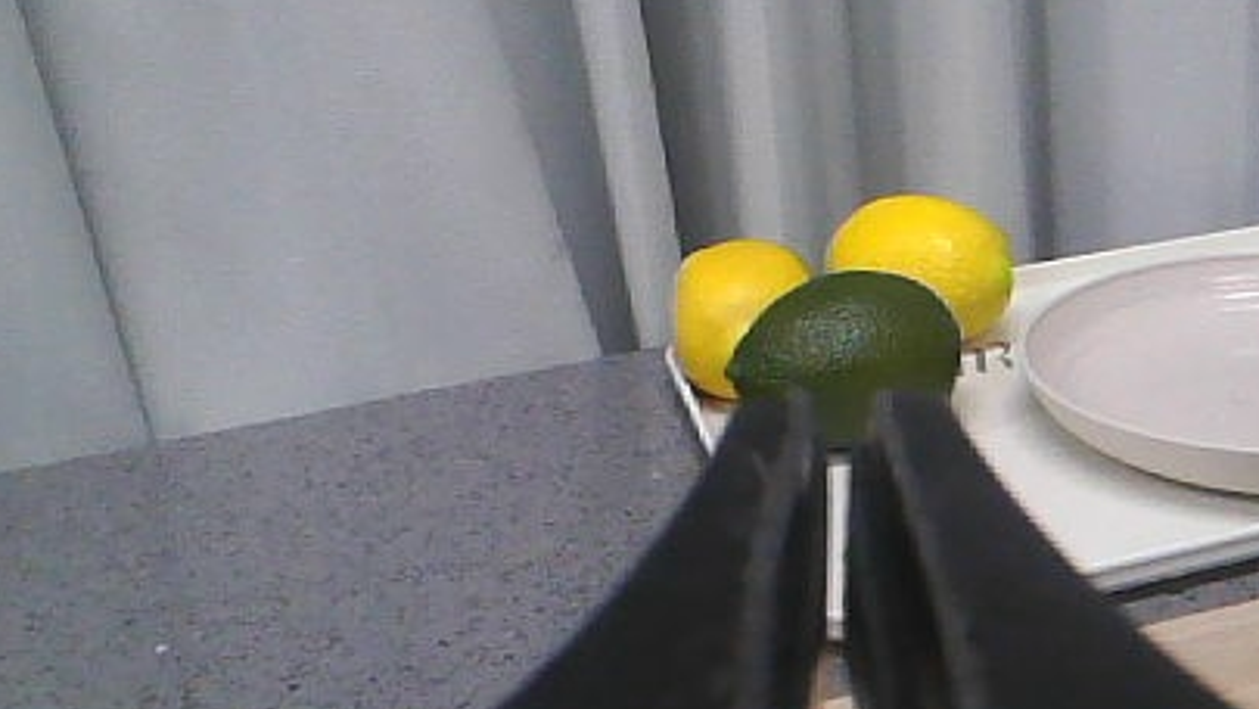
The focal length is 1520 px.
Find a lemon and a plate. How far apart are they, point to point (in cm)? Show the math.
Lemon: at (921, 237), depth ≈ 63.4 cm
Plate: at (1182, 365), depth ≈ 61.7 cm
Difference across the image ≈ 11.6 cm
Depth difference = 63.4 − 61.7 = 1.7 cm
Straight-line distance = √(difference across the image² + depth difference²) = √(11.6² + 1.7²) = 11.7 cm
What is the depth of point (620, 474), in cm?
57.7
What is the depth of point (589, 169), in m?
0.70
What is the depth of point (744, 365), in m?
0.55
